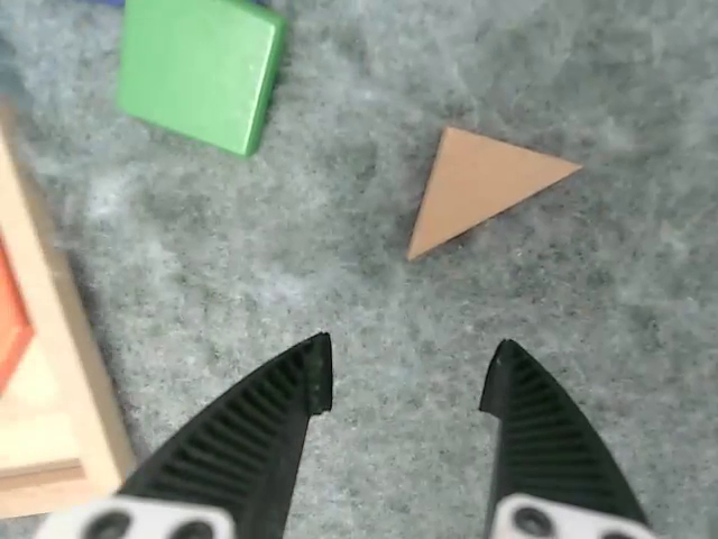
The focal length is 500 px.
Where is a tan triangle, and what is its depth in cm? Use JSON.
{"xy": [482, 185], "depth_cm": 12.6}
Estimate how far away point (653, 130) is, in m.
0.13
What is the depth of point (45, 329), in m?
0.14
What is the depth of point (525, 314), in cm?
14.1
